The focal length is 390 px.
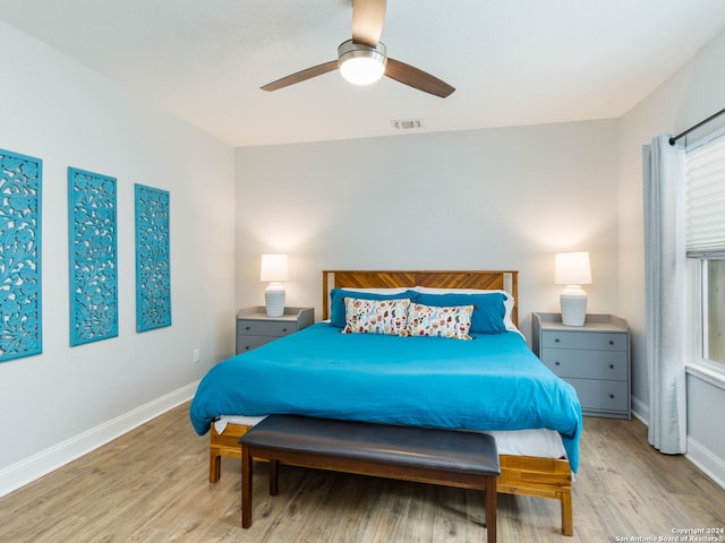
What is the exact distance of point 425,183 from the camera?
3994mm

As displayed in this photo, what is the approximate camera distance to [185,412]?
335cm

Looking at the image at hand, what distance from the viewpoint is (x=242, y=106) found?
3.30 meters

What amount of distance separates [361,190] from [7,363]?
311cm

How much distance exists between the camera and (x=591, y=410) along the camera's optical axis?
10.5 feet

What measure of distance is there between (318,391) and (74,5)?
2.38 meters

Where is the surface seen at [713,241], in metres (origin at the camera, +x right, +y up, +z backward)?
(2.09, 0.18, -2.33)

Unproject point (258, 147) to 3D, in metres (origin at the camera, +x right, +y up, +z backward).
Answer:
(-1.17, 1.40, -4.40)

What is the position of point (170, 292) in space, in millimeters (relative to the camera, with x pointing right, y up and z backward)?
(-1691, -185, -3445)

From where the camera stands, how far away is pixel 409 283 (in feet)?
13.1

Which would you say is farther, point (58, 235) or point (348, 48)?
point (58, 235)

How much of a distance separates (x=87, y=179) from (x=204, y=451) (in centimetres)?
201

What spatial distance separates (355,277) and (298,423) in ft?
7.50

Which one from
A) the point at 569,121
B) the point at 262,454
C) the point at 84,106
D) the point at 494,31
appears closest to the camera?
the point at 262,454

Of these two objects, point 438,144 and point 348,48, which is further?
point 438,144

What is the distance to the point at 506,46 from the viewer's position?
2.39 metres

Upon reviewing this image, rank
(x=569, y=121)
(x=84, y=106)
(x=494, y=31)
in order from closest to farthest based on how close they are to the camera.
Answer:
(x=494, y=31), (x=84, y=106), (x=569, y=121)

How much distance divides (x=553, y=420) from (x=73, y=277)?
2930 millimetres

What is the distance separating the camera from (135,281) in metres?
3.07

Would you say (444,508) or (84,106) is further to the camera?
(84,106)

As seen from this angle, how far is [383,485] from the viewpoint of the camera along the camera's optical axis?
2.21m

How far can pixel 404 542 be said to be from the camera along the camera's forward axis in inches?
69.3

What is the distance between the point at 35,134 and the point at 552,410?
3.25 m
